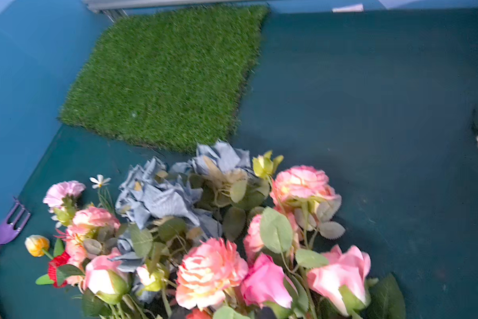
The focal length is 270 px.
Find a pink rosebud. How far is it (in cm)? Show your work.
Position in the image: (347, 270)
Edge pixels: (328, 298), (365, 252)
Size in the image = √((365 − 328)² + (298 − 252)²) = 59 px
True size ≈ 5.8 cm
Depth = focal length × true size ÷ size in the image = 270 × 5.8 ÷ 59 = 26.5 cm
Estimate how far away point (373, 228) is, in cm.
31.3
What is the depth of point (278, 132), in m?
0.417
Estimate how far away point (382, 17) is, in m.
0.424
